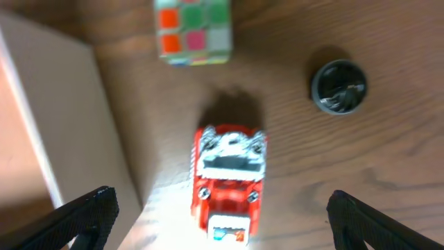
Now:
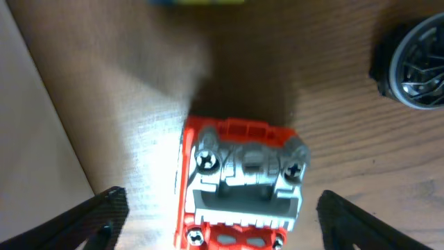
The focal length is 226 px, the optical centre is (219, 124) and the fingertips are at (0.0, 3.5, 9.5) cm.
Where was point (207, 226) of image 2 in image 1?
[210, 183]
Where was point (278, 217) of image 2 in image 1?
[249, 174]
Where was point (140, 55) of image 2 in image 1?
[168, 95]
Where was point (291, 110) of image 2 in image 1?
[262, 123]
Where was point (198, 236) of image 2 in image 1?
[204, 192]
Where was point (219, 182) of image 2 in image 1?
[215, 157]
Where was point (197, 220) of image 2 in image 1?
[204, 181]
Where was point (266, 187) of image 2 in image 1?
[242, 159]
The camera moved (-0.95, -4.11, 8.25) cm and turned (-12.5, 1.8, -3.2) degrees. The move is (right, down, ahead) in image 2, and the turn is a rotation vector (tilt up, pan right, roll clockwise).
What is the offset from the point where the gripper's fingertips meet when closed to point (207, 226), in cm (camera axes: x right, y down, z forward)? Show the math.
Same point in image 1: (210, 183)
Lens distortion: small
Without the rotation = (210, 183) rotated by (12.5, -1.8, 3.2) degrees = (201, 132)
Shift in y = 132 - 226 = -94 px
Pixels from centre = 132 - 124 = 8 px
Depth = (focal length × move down - pixels from centre × move ahead) / shift = (226 × (-4.11) - 8 × 8.25) / (-94) = (-928.86 - 66) / (-94) = -994.86 / (-94) = 10.6 cm
Right of the camera = (x - centre x) × depth / focal length = (207 - 219) × 10.6 / 226 = -0.6 cm
Down from the camera = (y - centre y) × depth / focal length = (226 - 124) × 10.6 / 226 = 4.8 cm
From the fingertips = (right, down, depth) - fingertips = (-0.6, 4.8, 10.6) - (0.0, 3.5, 9.5) = (-0.6, 1.3, 1.1) cm
Would the fingertips close on that exact spot? maybe
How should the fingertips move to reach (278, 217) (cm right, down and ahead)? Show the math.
Same point in image 1: (249, 174)
Lens distortion: small
Without the rotation = (249, 174) rotated by (12.5, -1.8, 3.2) degrees = (240, 125)
Shift in y = 125 - 217 = -92 px
Pixels from centre = 125 - 124 = 1 px
Depth = (focal length × move down - pixels from centre × move ahead) / shift = (226 × (-4.11) - 1 × 8.25) / (-92) = (-928.86 - 8.25) / (-92) = -937.11 / (-92) = 10.2 cm
Right of the camera = (x - centre x) × depth / focal length = (278 - 219) × 10.2 / 226 = 2.7 cm
Down from the camera = (y - centre y) × depth / focal length = (217 - 124) × 10.2 / 226 = 4.2 cm
From the fingertips = (right, down, depth) - fingertips = (2.7, 4.2, 10.2) - (0.0, 3.5, 9.5) = (2.7, 0.7, 0.7) cm
Would the fingertips close on that exact spot? maybe
